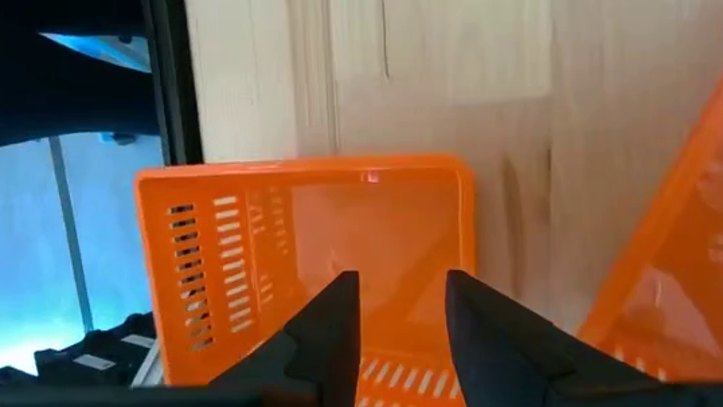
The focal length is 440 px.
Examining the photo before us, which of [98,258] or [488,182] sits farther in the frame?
[98,258]

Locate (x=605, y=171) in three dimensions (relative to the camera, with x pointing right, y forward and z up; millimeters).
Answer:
(91, 161, 12)

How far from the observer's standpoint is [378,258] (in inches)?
8.40

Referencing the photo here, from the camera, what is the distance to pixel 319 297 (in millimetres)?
86

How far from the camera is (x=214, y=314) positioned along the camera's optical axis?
23.0 centimetres

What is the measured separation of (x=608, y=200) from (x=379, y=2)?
4.93 inches

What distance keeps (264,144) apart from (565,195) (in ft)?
0.495

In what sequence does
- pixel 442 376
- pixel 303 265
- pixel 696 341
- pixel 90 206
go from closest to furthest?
1. pixel 696 341
2. pixel 442 376
3. pixel 303 265
4. pixel 90 206

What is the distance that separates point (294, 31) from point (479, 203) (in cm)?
12.2

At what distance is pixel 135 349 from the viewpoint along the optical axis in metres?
0.398

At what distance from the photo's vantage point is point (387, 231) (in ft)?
0.684

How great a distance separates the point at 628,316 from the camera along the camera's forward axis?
0.545 ft

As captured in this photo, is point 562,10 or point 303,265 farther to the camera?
point 303,265

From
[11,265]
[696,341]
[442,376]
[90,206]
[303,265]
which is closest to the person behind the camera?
[696,341]

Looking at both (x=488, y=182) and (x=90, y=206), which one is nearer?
(x=488, y=182)

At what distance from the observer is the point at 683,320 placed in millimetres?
158

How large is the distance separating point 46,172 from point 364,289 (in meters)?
1.825

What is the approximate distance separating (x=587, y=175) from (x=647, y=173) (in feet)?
0.063

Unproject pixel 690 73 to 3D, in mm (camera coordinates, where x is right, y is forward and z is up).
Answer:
(110, 145, 44)

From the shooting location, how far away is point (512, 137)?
0.575 ft

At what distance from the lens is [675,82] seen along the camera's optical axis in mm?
147

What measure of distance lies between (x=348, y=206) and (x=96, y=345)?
339 millimetres

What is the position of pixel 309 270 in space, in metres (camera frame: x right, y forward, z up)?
(-0.028, 0.235, -0.036)
